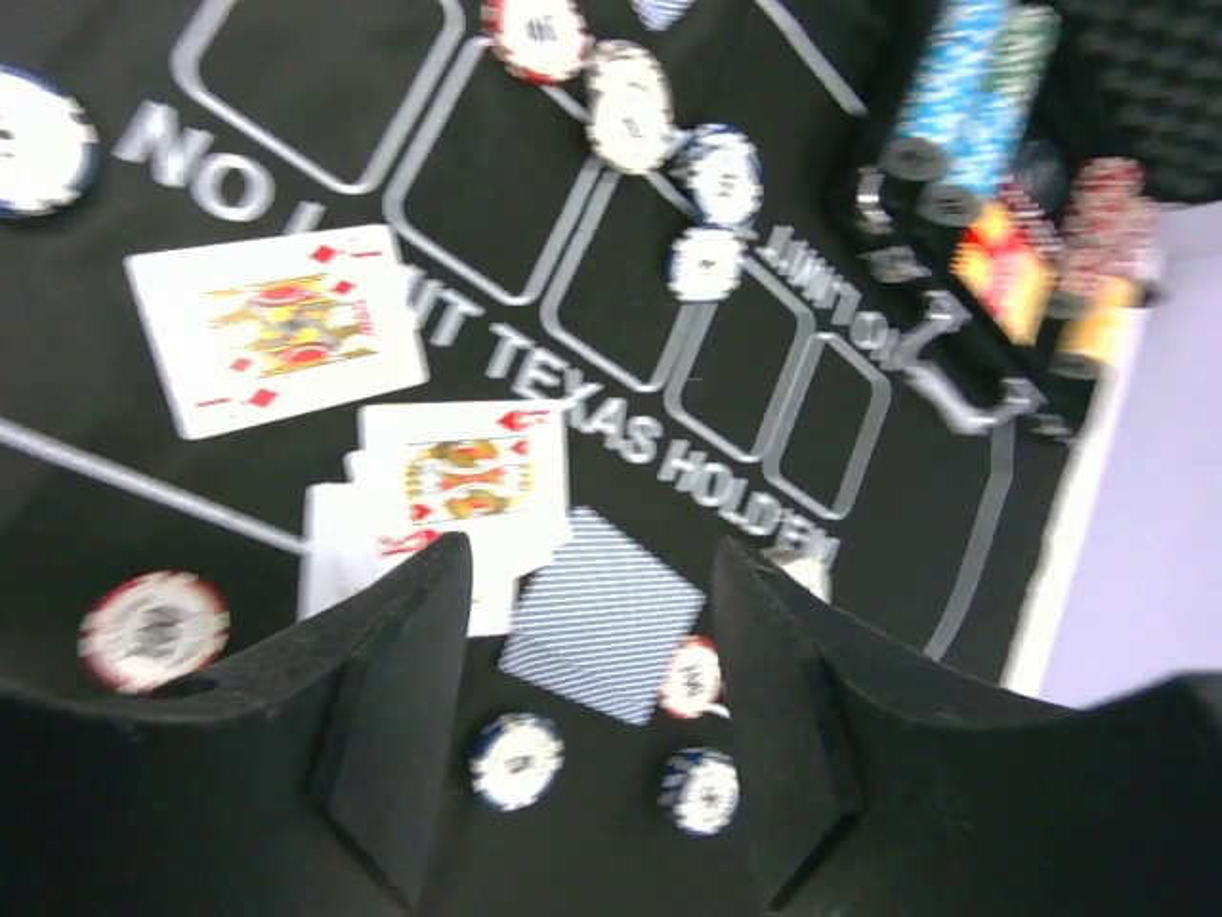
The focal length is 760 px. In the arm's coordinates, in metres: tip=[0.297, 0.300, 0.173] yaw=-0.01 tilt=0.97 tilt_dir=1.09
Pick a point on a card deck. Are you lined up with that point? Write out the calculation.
Card deck: at (270, 329)
Where the gripper would land if it went straight down: (357, 487)
Offset right in the image: about -0.032 m
Offset up in the image: about 0.059 m
Image right, in the arm's axes = (cos(yaw), sin(yaw)) = (cos(-0.01), sin(-0.01)) = (1.000, -0.010)
Image up, in the arm's axes = (-sin(yaw), cos(yaw)) = (0.010, 1.000)
Move = offset right * image right + offset up * image up = -0.032 * (1.000, -0.010) + 0.059 * (0.010, 1.000) = (-0.031, 0.059) m
Goal = tip + move = (0.297, 0.300) + (-0.031, 0.059) = (0.266, 0.359) m
Distance to move = sqrt((-0.031)^2 + 0.059^2) = 0.067 m
Lined up (within 0.02 m)? 0.067 >= 0.02, so no
